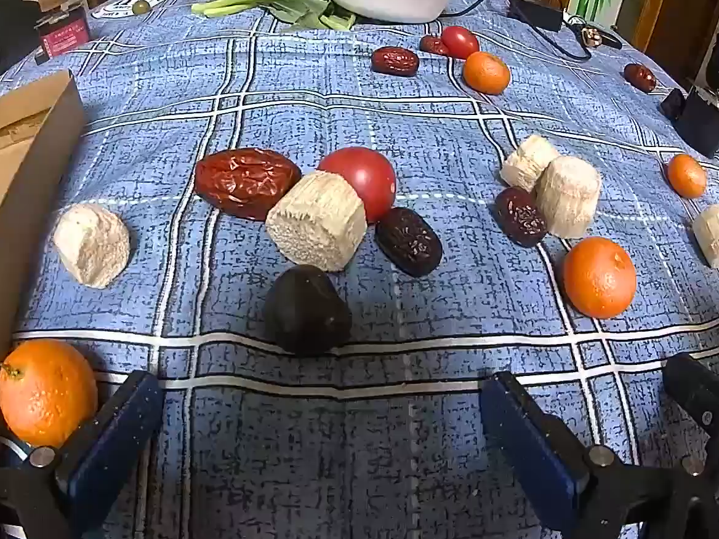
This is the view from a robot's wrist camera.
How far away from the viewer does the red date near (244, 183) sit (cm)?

About 14.0cm.

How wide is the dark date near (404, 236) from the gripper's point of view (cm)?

About 1.9cm.

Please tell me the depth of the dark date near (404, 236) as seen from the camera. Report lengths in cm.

About 13.3cm.

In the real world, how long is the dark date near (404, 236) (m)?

About 0.026m.

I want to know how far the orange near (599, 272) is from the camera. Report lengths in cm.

About 11.1cm.

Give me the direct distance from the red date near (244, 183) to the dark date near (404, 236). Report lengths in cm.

About 6.3cm.

